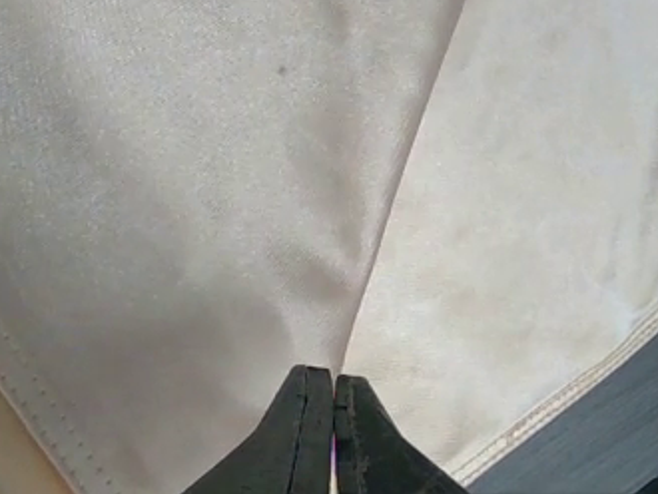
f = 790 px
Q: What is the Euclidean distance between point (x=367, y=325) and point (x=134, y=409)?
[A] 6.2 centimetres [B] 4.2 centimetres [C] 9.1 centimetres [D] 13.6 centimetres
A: [A]
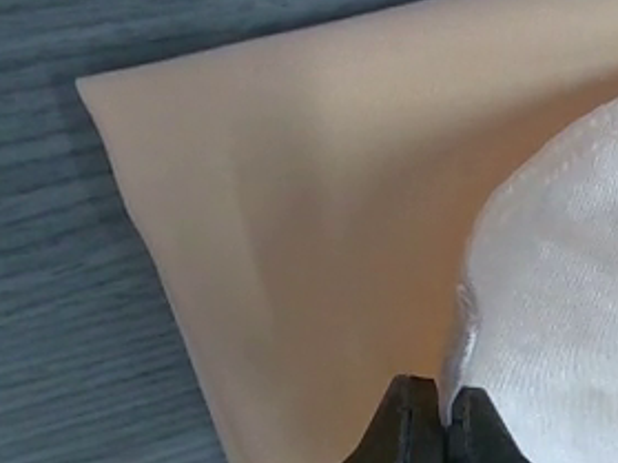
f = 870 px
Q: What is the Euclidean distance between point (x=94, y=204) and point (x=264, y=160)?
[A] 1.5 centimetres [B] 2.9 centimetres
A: [B]
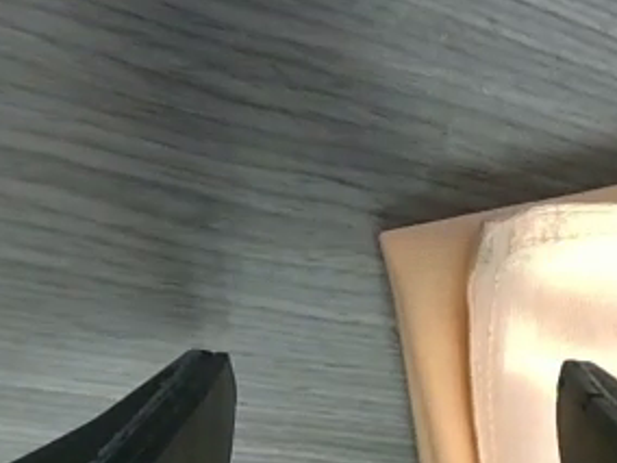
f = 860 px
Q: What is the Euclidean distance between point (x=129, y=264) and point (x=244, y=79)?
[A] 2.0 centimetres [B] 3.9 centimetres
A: [B]
